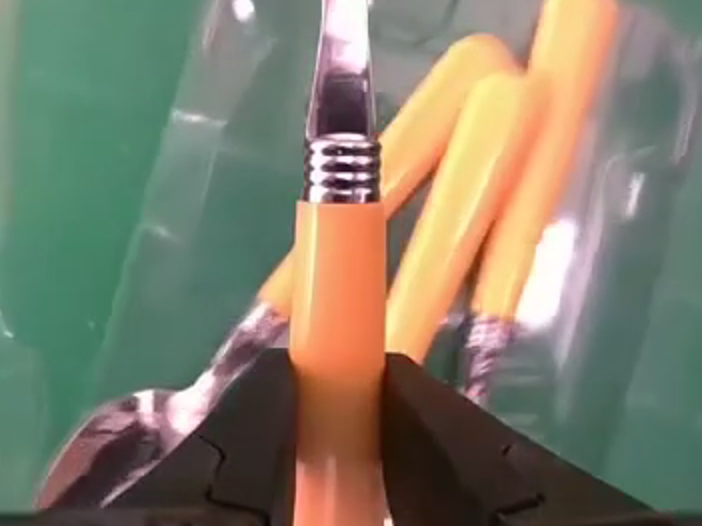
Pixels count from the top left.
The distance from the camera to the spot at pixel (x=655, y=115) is 19.0 cm.
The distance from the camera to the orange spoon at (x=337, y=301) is 9.7 cm.
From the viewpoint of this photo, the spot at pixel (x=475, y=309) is 18.4 cm away.
